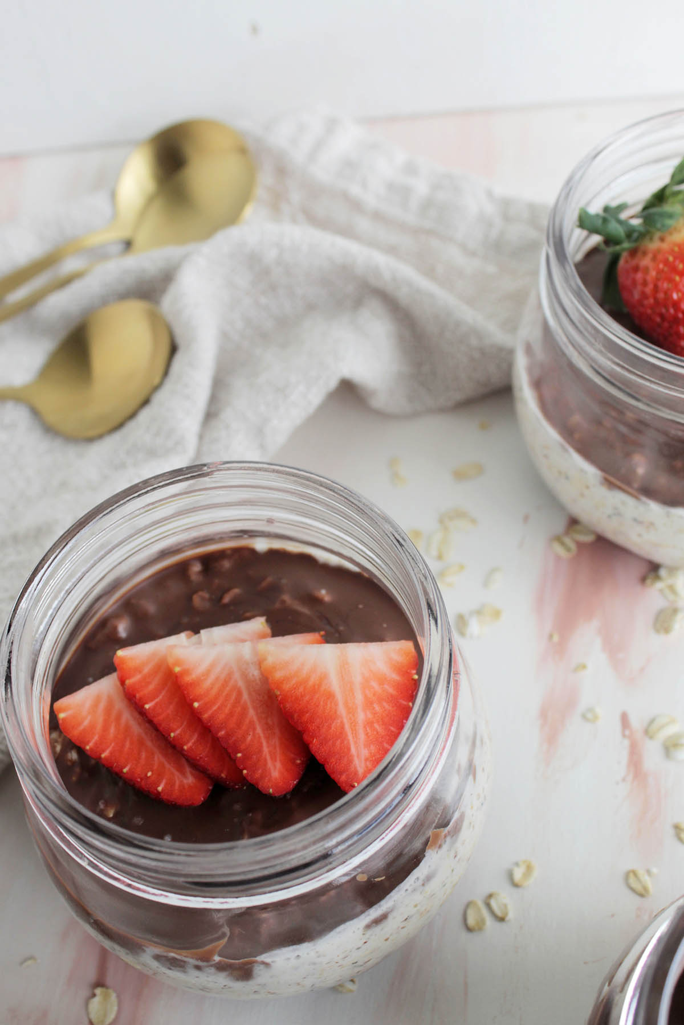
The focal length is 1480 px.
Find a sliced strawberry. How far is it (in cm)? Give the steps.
Pixel: (345, 700)
Endpoints: (259, 647), (398, 733)
Apparent span = sqrt((398 - 259)^2 + (733 - 647)^2) = 163 px
Physical span ≈ 2.7 cm
Depth = focal length * physical span / apparent span = 1480 * 2.7 / 163 = 24.5 cm
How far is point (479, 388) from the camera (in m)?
0.350
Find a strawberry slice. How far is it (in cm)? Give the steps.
Pixel: (244, 709)
Endpoints: (203, 646), (291, 787)
Apparent span = sqrt((291 - 203)^2 + (787 - 646)^2) = 166 px
Physical span ≈ 2.8 cm
Depth = focal length * physical span / apparent span = 1480 * 2.8 / 166 = 25.0 cm
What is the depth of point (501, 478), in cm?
34.2
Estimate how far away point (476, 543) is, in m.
0.333
